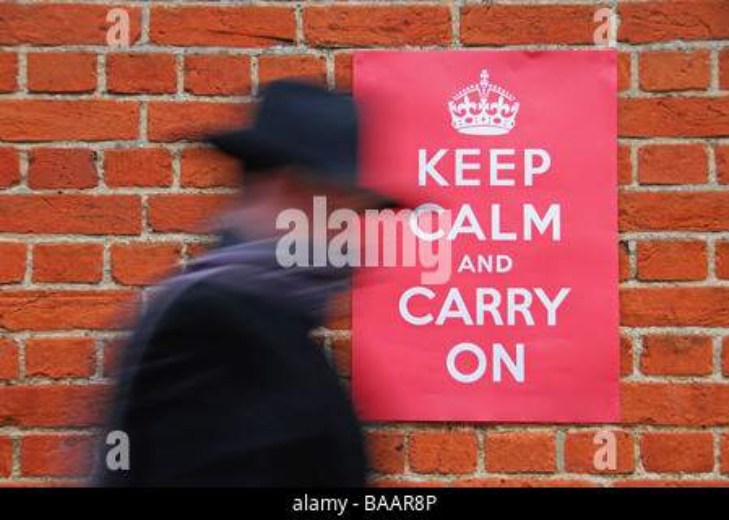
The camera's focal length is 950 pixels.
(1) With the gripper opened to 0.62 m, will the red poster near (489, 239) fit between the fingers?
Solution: yes
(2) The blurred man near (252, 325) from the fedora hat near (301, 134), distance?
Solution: Roughly 0.27 m in a straight line.
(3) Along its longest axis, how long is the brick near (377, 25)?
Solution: It's about 0.24 m long.
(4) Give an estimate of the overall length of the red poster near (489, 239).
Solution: Somewhere around 0.59 m.
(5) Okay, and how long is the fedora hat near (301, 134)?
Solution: Best guess, 0.28 m.
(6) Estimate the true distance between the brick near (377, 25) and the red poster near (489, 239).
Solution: Roughly 0.40 m.
